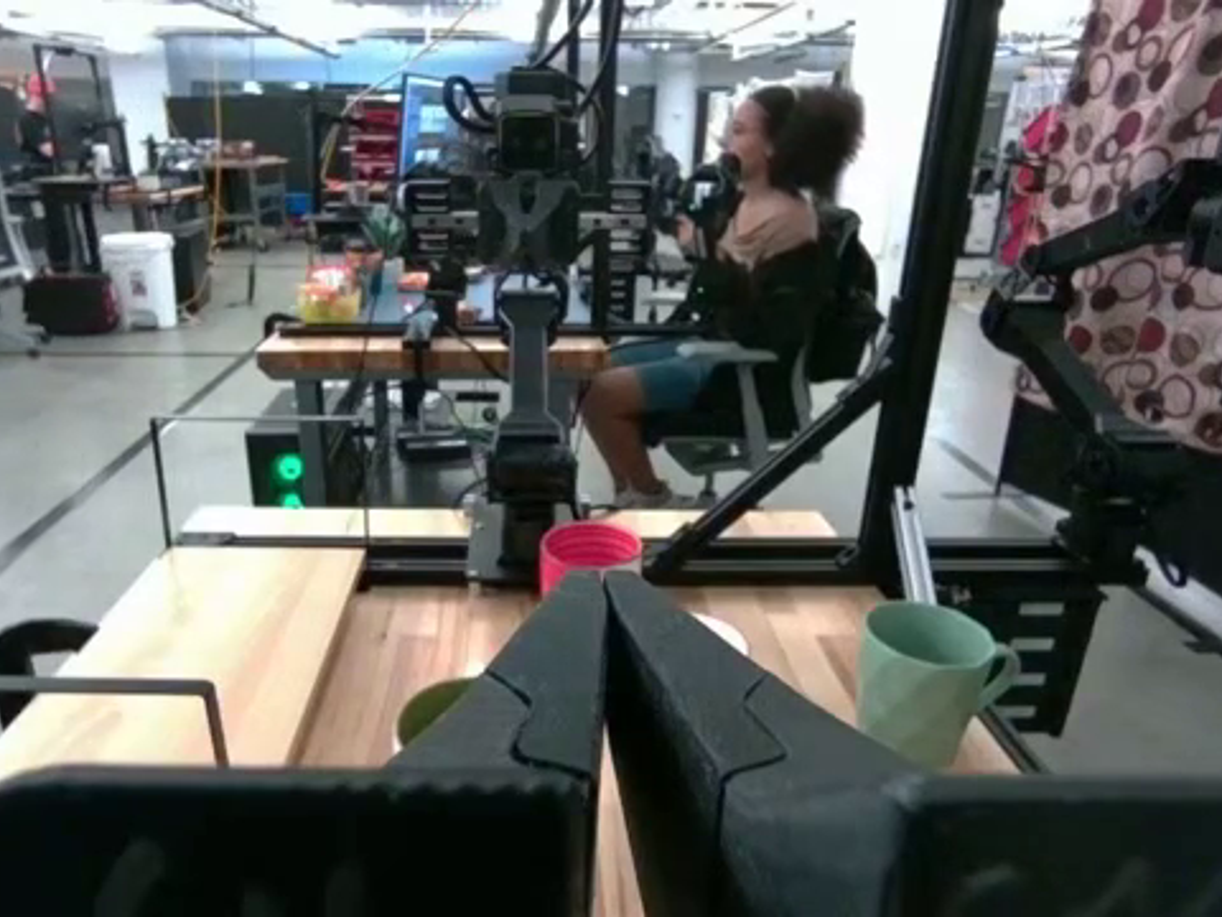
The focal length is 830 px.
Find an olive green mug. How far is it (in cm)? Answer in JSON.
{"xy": [917, 704], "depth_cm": 57.4}
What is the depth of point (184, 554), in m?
0.809
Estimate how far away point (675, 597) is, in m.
0.823
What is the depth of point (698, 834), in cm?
6.6
